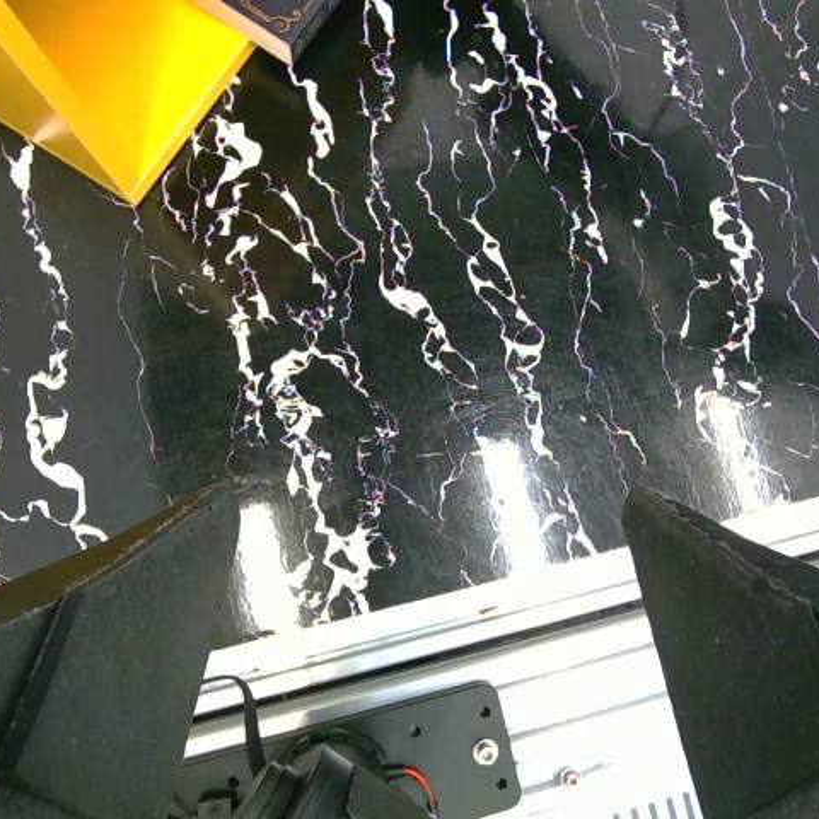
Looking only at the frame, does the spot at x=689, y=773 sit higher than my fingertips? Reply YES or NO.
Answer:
NO.
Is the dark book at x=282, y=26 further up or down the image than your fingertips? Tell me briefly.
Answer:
The dark book at x=282, y=26 is further up in the image.
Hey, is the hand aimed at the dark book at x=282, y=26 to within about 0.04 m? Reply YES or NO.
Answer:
NO
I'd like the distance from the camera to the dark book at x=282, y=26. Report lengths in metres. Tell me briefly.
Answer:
Around 0.384 m.
